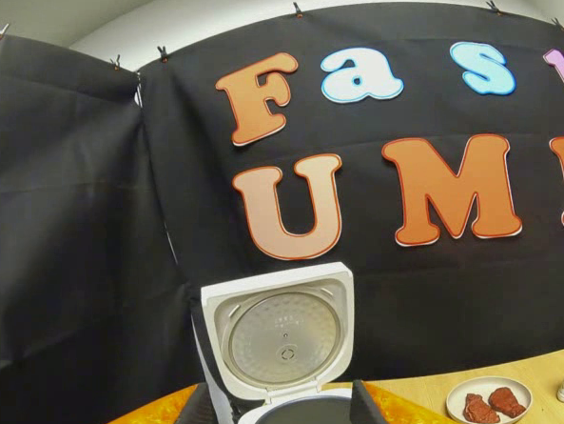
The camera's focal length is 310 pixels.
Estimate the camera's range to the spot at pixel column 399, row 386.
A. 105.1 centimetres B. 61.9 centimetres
B.
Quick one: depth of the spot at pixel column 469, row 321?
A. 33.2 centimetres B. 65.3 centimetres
B.
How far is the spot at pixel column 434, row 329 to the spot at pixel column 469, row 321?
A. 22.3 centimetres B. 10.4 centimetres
B.
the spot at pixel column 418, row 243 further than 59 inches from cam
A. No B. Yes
A.
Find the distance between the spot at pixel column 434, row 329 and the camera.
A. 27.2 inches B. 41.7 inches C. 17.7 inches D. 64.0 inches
A.
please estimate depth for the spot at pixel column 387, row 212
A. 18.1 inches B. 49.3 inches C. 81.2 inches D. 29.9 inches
D.
